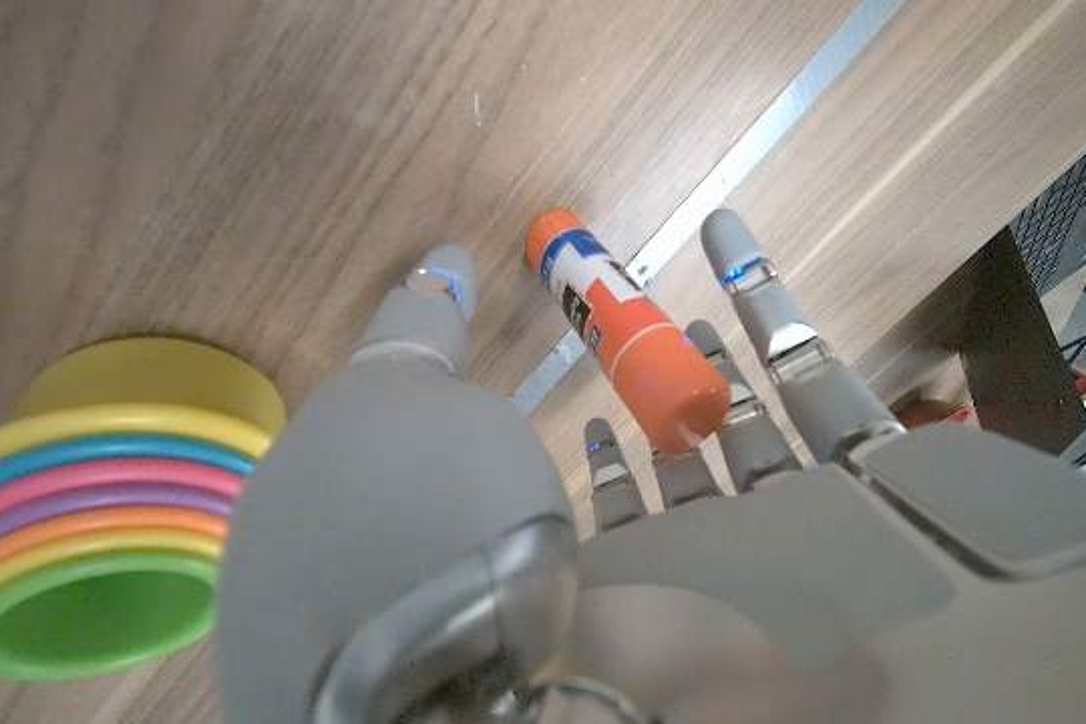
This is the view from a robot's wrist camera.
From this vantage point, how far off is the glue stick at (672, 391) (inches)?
4.5 in
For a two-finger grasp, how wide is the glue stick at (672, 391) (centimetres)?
2.4 cm
